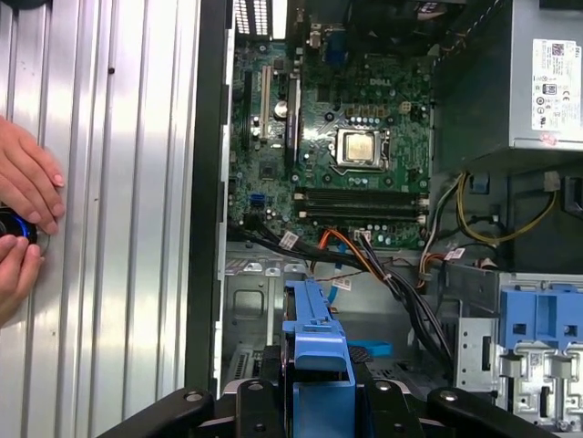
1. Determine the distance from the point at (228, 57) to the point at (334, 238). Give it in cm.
The distance is about 21.8 centimetres.
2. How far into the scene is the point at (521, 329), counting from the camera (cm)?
About 29.1 centimetres.
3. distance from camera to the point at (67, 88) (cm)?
44.4 centimetres from the camera.
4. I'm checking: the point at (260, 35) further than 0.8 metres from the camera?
No.
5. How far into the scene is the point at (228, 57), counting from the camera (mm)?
Looks like 281 millimetres.
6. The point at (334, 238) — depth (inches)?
I'd estimate 16.1 inches.
